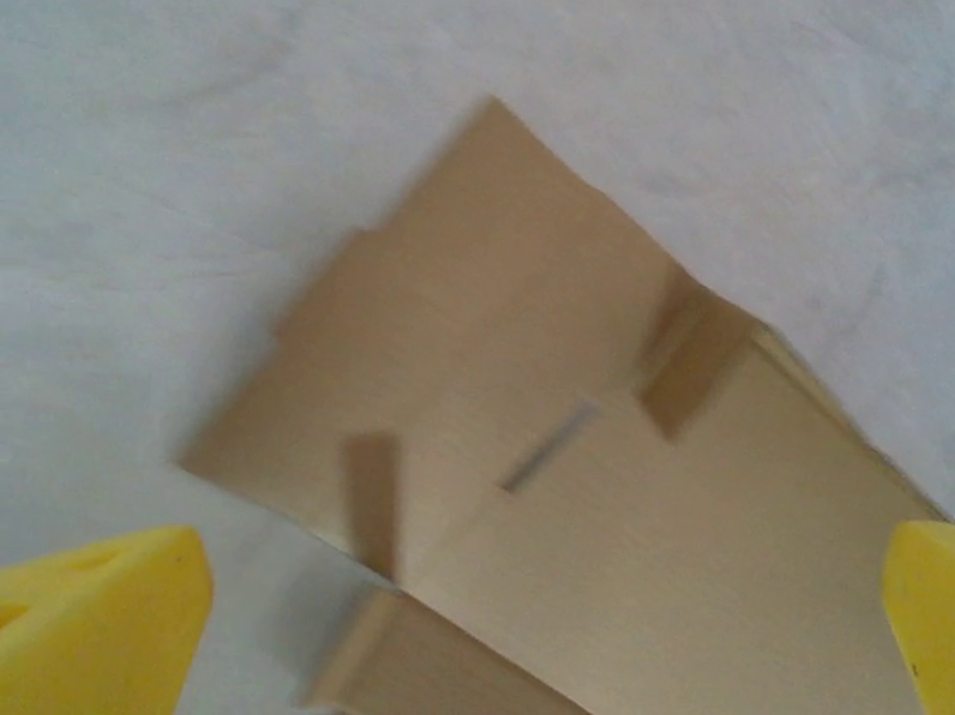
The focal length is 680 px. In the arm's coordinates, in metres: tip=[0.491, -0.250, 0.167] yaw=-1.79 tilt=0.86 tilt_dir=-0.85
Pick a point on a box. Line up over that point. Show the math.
Box: pixel (623, 513)
Spot straight below the gripper: (291, 499)
Error right in the picture ≈ 0.125 m
Error up in the picture ≈ -0.011 m
Picture right, in the arm's axes = (cos(yaw), sin(yaw)) = (cos(-1.79), sin(-1.79)) = (-0.217, -0.976)
Picture up, in the arm's axes = (-sin(yaw), cos(yaw)) = (0.976, -0.217)
Move = error right · picture right + error up · picture up = 0.125 · (-0.217, -0.976) + (-0.011) · (0.976, -0.217) = (-0.038, -0.120) m
Goal = tip + move = (0.491, -0.250) + (-0.038, -0.120) = (0.453, -0.370) m
Length of the move = √((-0.038)² + (-0.120)²) = 0.126 m
Lined up before the move (within 0.02 m)? 0.126 ≥ 0.02, so no
